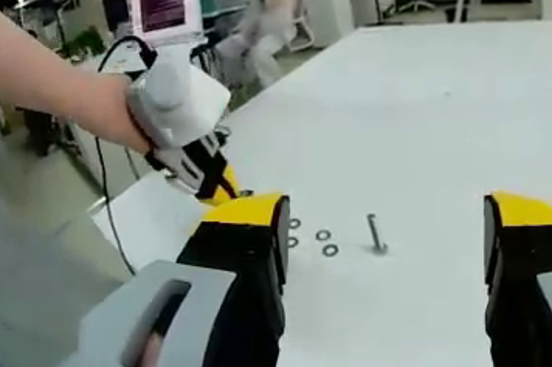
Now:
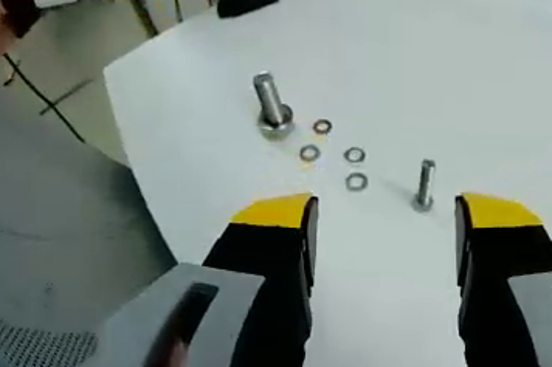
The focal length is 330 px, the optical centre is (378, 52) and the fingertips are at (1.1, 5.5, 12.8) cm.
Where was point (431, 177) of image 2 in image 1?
[377, 226]
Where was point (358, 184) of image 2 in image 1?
[332, 252]
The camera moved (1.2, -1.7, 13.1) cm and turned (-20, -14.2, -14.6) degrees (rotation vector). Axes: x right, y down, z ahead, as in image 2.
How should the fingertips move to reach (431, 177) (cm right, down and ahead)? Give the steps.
Same point in image 1: (377, 226)
Lens distortion: too large to triangulate
Estimated depth ≈ 21.4 cm
Right of the camera ≈ 3.7 cm
Down from the camera ≈ 8.6 cm
From the fingertips = (right, down, depth) - fingertips = (3.7, 8.6, 21.4) - (1.1, 5.5, 12.8) = (2.6, 3.1, 8.6) cm
Between the fingers? no
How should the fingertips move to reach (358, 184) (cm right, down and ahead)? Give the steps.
Same point in image 1: (332, 252)
Lens distortion: too large to triangulate
Estimated depth ≈ 26.1 cm
Right of the camera ≈ -1.7 cm
Down from the camera ≈ 11.1 cm
From the fingertips = (right, down, depth) - fingertips = (-1.7, 11.1, 26.1) - (1.1, 5.5, 12.8) = (-2.8, 5.6, 13.3) cm
Between the fingers? no
